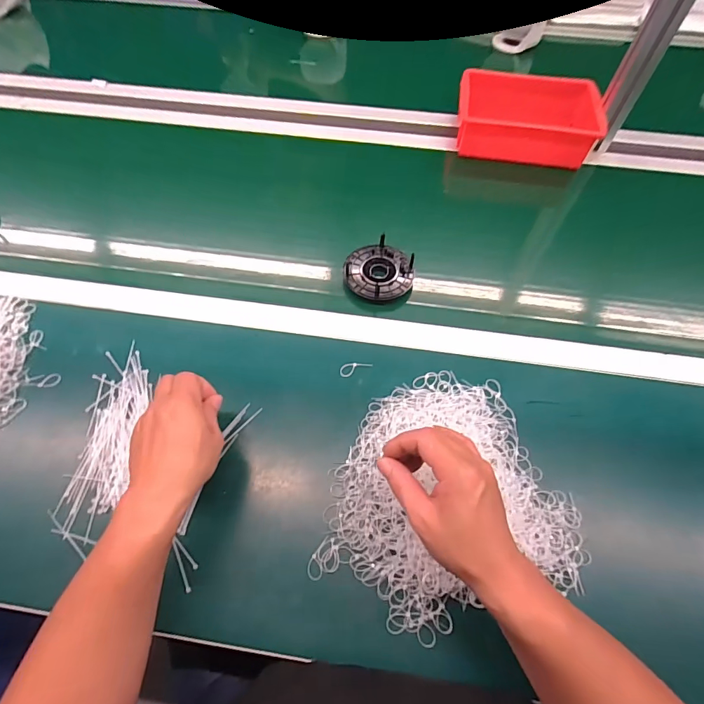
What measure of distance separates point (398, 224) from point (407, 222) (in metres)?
0.026

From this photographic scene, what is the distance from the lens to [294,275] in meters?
0.600

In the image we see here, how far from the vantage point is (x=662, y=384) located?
1.689ft

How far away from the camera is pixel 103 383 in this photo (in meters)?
0.498

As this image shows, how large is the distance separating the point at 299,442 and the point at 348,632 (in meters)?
0.192

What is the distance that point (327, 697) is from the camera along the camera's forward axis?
31.0cm

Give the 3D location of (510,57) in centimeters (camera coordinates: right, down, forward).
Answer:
(36.6, -67.8, 92.1)

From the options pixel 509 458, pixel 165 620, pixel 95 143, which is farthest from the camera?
pixel 95 143

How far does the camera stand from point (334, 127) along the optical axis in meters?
1.012

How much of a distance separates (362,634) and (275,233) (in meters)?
1.018

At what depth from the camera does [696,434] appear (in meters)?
0.481

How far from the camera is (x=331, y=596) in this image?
391 mm

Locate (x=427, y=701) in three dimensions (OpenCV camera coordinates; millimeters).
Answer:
(57, 264, 301)

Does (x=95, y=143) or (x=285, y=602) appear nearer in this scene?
(x=285, y=602)

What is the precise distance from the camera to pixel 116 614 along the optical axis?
12.07 inches

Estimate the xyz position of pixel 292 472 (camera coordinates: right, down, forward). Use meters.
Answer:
(-0.067, 0.135, 0.450)

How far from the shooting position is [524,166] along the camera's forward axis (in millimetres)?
762

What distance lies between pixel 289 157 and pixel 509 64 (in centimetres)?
57.0

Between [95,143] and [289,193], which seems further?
[289,193]

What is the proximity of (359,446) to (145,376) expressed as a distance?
0.284m

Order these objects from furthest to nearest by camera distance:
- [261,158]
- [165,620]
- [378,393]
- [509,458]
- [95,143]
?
[261,158], [95,143], [378,393], [509,458], [165,620]

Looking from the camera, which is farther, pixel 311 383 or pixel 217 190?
pixel 217 190

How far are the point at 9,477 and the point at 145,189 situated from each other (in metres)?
0.795
